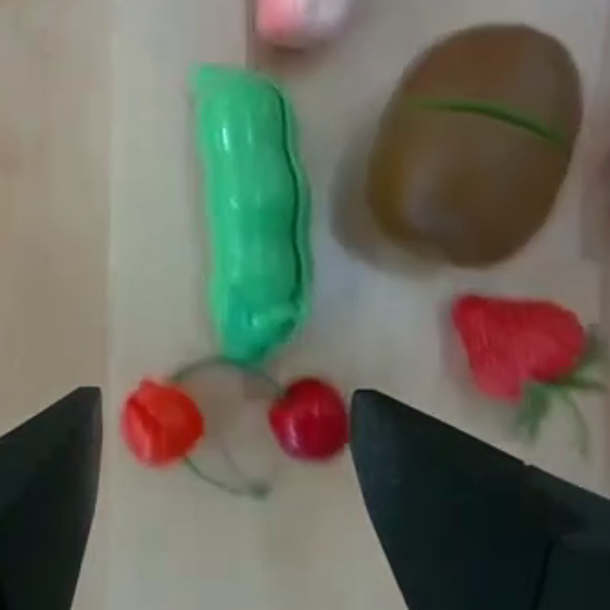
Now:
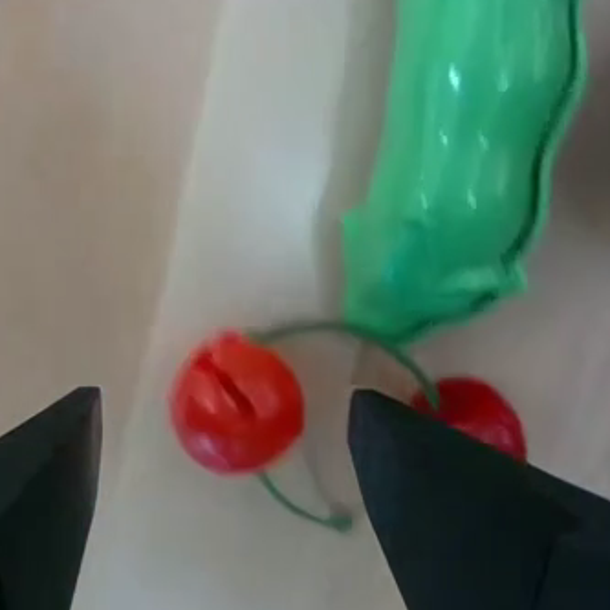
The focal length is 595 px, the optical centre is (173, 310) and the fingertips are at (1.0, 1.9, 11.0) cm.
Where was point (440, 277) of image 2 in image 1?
[248, 320]
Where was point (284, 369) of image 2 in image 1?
[185, 397]
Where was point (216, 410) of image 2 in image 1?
[142, 428]
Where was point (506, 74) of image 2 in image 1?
[259, 197]
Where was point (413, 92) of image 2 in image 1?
[218, 216]
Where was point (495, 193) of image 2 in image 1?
[272, 263]
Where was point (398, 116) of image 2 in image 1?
[215, 229]
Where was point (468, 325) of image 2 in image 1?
[291, 343]
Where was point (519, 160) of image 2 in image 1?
[281, 242]
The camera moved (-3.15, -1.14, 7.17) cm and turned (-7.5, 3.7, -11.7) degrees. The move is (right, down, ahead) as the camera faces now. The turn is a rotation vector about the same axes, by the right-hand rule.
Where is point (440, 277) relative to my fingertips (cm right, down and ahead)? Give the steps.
In image 1: (248, 320)
Lens distortion: small
Corrected for the turn = (248, 320) rotated by (7.5, -3.7, 11.7) degrees = (214, 254)
Shift in x = 214 - 440 = -226 px
Pixels from centre = 214 - 173 = 41 px
Depth = (focal length * move right - pixels from centre * move ahead) / shift = (595 * (-3.15) - 41 * 7.17) / (-226) = (-1874.25 - 293.97) / (-226) = -2168.22 / (-226) = 9.6 cm
Right of the camera = (x - centre x) * depth / focal length = (440 - 173) * 9.6 / 595 = 4.3 cm
Down from the camera = (y - centre y) * depth / focal length = (277 - 310) * 9.6 / 595 = -0.5 cm
Offset = (right, down, depth) - fingertips = (4.3, -0.5, 9.6) - (1.0, 1.9, 11.0) = (3.3, -2.4, -1.4) cm
Would the fingertips close on that exact spot? no
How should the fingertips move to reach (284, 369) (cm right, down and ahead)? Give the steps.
In image 1: (185, 397)
Lens distortion: small
Corrected for the turn = (185, 397) rotated by (7.5, -3.7, 11.7) degrees = (137, 316)
Shift in x = 137 - 284 = -147 px
Pixels from centre = 137 - 173 = -36 px
Depth = (focal length * move right - pixels from centre * move ahead) / shift = (595 * (-3.15) - (-36) * 7.17) / (-147) = (-1874.25 - (-258.12)) / (-147) = -1616.13 / (-147) = 11.0 cm
Right of the camera = (x - centre x) * depth / focal length = (284 - 173) * 11.0 / 595 = 2.1 cm
Down from the camera = (y - centre y) * depth / focal length = (369 - 310) * 11.0 / 595 = 1.1 cm
Offset = (right, down, depth) - fingertips = (2.1, 1.1, 11.0) - (1.0, 1.9, 11.0) = (1.1, -0.8, 0.0) cm
Would the fingertips close on that exact spot? yes
